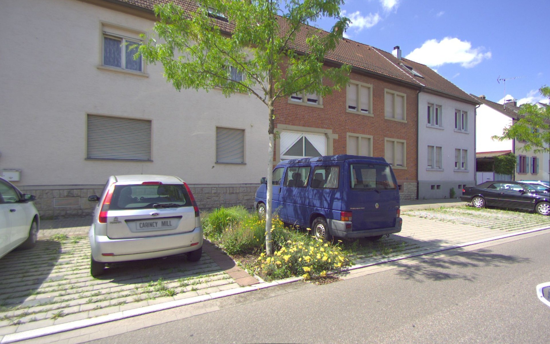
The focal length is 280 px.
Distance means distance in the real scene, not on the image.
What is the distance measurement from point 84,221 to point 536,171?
1568 inches

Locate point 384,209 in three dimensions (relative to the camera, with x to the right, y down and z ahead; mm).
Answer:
(2306, 729, 6056)

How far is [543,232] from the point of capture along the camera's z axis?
803 cm

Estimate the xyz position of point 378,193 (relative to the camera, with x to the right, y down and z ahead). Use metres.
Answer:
(2.16, 0.41, 6.03)

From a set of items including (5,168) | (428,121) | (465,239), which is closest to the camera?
(465,239)

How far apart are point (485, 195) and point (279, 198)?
12.6m

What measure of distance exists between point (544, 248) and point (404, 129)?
517 inches

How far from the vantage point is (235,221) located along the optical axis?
7.04 meters

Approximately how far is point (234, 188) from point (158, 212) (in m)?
8.02

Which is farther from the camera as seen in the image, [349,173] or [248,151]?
[248,151]

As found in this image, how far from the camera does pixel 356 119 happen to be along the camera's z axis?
52.8 feet

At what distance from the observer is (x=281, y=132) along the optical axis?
13.8m

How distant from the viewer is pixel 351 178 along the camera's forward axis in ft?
19.1

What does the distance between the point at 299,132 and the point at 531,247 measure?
9841mm

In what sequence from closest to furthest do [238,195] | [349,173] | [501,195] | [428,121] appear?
[349,173] < [238,195] < [501,195] < [428,121]

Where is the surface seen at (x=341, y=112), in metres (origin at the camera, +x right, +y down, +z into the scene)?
(3.54, -3.23, 15.49)

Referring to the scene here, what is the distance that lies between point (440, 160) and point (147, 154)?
19.5 m

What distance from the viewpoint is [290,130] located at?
14.1 metres

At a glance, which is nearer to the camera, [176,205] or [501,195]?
[176,205]

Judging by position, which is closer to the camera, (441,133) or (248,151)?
(248,151)

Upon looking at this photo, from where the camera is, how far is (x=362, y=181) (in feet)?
22.5

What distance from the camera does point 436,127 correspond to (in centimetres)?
2028

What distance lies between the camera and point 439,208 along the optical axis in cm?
1318
